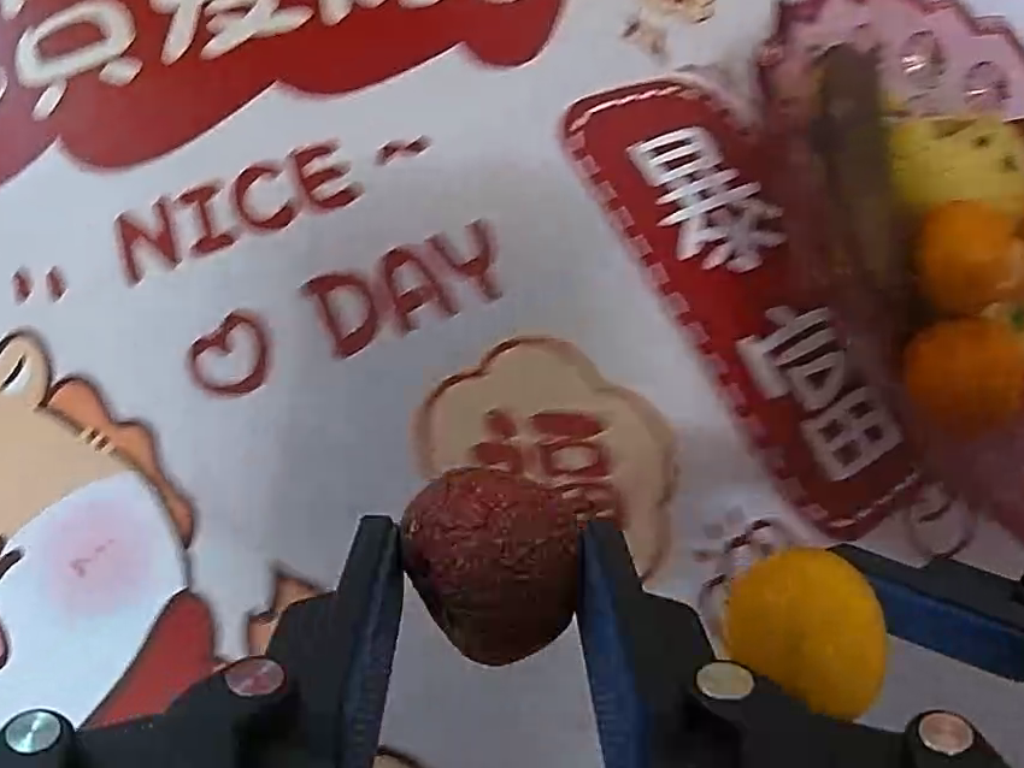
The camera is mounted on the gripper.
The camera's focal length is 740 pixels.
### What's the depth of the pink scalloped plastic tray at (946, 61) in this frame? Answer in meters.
0.292

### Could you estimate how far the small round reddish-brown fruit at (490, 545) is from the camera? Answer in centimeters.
10.8

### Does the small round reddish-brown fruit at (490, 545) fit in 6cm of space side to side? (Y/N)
Y.

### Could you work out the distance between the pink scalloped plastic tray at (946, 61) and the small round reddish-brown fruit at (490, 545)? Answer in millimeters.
342

